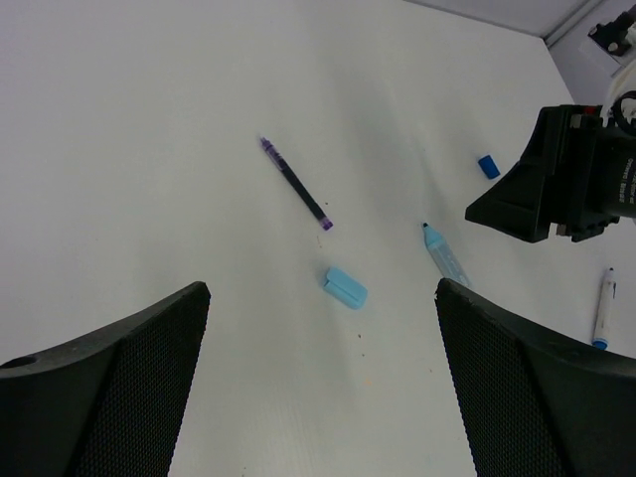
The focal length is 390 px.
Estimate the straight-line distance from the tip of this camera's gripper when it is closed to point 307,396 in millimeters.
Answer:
207

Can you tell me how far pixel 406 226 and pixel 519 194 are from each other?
5.57 inches

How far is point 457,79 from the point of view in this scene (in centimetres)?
59.0

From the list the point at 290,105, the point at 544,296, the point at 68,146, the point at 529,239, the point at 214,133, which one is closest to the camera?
the point at 529,239

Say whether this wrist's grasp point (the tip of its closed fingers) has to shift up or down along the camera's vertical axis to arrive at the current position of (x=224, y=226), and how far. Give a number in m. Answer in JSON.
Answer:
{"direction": "up", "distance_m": 0.032}

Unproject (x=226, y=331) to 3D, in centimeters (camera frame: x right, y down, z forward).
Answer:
(-8.0, 7.4, 31.7)

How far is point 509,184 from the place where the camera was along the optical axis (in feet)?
1.053

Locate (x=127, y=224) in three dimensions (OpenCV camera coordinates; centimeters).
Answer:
(-16.1, -1.3, 31.8)

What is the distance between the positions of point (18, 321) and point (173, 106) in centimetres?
22.6

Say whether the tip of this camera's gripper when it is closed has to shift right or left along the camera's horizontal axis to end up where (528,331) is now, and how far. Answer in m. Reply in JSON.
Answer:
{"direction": "right", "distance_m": 0.052}

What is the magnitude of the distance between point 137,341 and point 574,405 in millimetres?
93

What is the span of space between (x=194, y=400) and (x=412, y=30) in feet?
1.929

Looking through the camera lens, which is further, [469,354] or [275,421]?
[275,421]

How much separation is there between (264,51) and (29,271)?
333 millimetres

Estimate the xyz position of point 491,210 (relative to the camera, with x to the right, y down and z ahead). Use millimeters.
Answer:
(146, -26, 337)

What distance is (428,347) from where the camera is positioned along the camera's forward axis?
1.277 ft

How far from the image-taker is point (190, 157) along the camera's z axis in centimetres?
36.3

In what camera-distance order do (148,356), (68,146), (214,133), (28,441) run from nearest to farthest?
(28,441) < (148,356) < (68,146) < (214,133)

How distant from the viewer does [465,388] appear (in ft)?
0.391

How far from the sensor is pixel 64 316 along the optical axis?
0.276m

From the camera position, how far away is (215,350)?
30.8cm

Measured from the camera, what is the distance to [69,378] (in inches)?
2.69

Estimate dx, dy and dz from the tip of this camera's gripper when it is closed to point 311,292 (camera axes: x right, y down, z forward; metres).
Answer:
(-0.010, 0.030, 0.211)

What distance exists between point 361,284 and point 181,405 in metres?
0.276

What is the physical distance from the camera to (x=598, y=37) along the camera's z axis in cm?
26.5

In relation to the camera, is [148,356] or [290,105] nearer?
[148,356]

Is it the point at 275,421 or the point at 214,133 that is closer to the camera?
the point at 275,421
